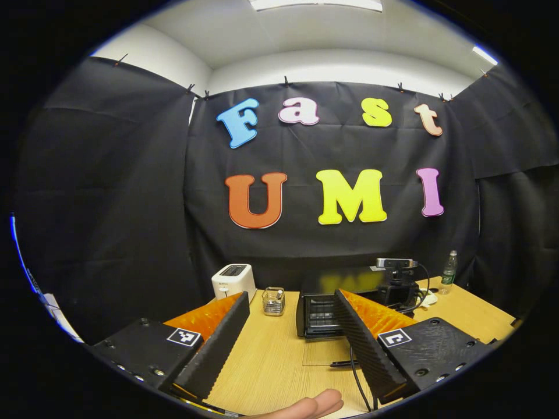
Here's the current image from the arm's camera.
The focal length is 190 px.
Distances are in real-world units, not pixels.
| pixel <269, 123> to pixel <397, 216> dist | 83.9 centimeters |
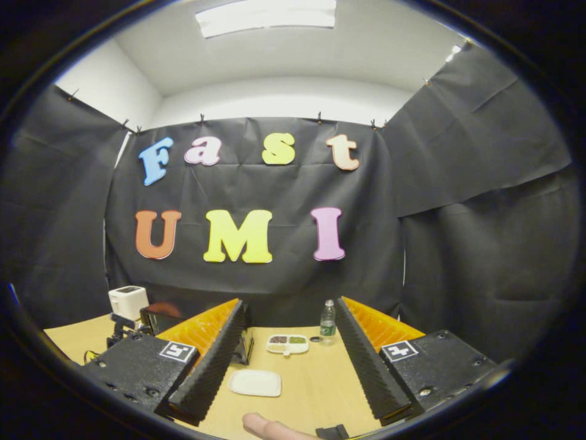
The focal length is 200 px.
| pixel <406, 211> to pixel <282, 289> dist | 80.1 centimeters |
